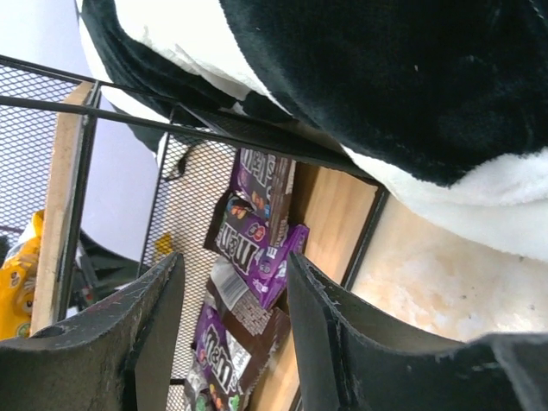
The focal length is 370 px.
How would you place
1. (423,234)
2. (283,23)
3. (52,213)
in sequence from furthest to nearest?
(423,234) → (52,213) → (283,23)

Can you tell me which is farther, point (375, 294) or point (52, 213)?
point (375, 294)

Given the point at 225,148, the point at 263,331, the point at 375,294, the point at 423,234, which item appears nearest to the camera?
the point at 423,234

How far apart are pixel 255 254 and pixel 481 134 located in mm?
177

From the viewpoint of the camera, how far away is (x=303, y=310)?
11.3cm

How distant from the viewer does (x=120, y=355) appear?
0.220 feet

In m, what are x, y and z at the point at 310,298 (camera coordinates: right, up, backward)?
(0.010, -0.025, -0.101)

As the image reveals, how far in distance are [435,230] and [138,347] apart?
0.149 metres

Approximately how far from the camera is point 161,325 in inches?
3.97

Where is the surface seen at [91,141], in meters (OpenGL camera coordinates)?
(-0.080, 0.028, -0.157)

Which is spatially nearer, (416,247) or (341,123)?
(341,123)

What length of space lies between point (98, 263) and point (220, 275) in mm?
239

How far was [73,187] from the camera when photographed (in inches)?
5.88

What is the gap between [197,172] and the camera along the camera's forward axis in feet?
1.859

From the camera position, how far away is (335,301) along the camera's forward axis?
9.5cm

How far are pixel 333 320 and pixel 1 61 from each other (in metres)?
0.286

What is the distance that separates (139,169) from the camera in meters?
0.764

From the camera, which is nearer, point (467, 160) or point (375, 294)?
point (467, 160)

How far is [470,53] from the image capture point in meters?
0.124

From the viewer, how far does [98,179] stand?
734mm

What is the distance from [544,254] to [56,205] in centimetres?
18.6

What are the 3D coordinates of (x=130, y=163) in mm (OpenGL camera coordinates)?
(-298, 87, -755)

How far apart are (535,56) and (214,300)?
10.80 inches
